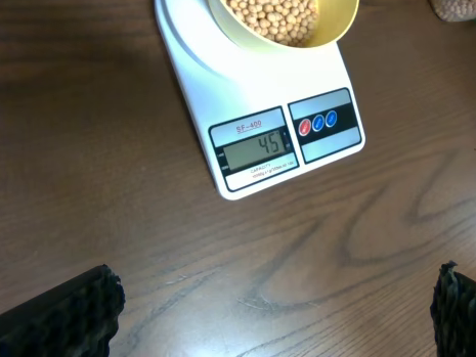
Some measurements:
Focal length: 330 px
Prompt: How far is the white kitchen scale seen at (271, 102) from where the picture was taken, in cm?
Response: 28.2 cm.

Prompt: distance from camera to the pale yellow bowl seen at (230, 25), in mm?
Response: 221 mm.

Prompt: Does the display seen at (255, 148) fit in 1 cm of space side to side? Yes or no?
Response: No.

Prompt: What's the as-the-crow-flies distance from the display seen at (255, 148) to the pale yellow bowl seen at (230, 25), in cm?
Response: 9.7 cm.

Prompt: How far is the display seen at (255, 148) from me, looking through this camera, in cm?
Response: 27.6 cm.

